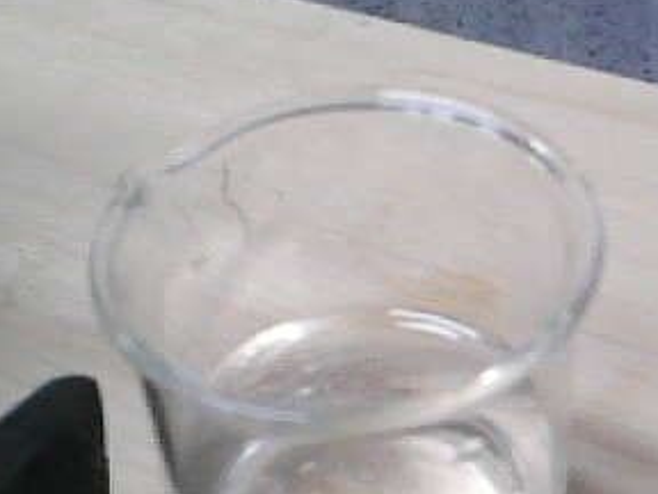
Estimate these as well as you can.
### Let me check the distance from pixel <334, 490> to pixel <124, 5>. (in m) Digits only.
0.172

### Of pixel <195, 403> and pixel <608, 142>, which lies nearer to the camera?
pixel <195, 403>

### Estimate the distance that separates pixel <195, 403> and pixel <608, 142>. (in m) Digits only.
0.133

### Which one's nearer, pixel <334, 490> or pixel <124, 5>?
pixel <334, 490>

